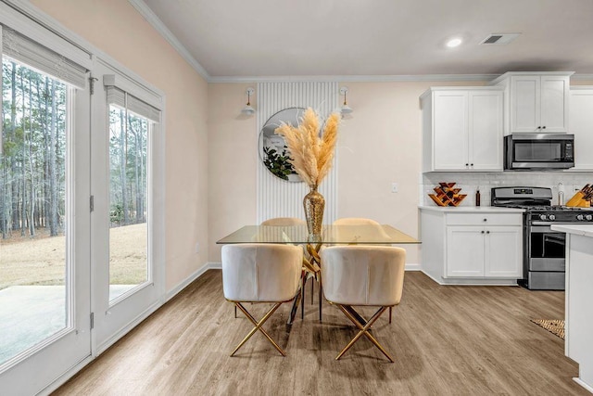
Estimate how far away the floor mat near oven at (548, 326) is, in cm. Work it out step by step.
Edges: (531, 320), (564, 339)
Actual size ≈ 30.8 cm
Size in pixels = sqrt((564 - 531)^2 + (339 - 320)^2) = 38 px
Focal length ≈ 330 px
Distance = focal length * actual size / size in pixels = 330 * 30.8 / 38 = 267.5 cm
